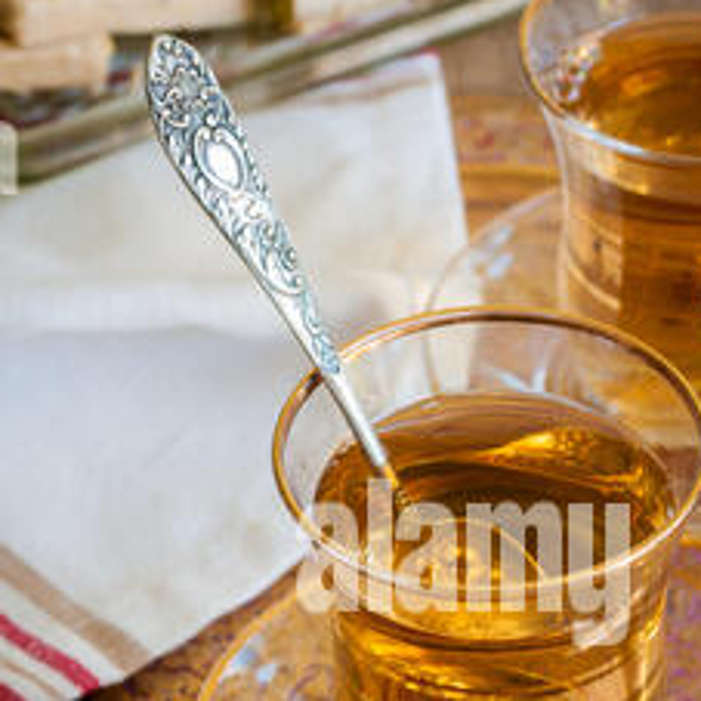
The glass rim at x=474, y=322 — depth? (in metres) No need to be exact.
0.46 m, roughly.
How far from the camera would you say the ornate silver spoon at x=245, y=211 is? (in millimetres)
Depth: 443 mm.
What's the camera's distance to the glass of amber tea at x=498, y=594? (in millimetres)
Roughly 403 mm from the viewpoint.
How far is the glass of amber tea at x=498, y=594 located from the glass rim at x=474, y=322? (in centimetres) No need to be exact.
Estimated: 7 cm.
